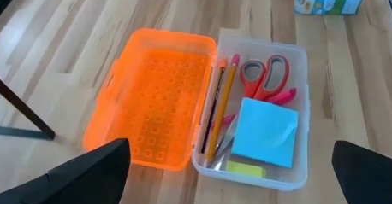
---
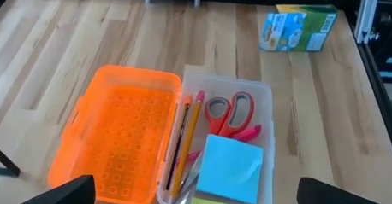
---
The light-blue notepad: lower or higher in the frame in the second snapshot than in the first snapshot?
lower
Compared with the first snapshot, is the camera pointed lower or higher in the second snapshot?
higher
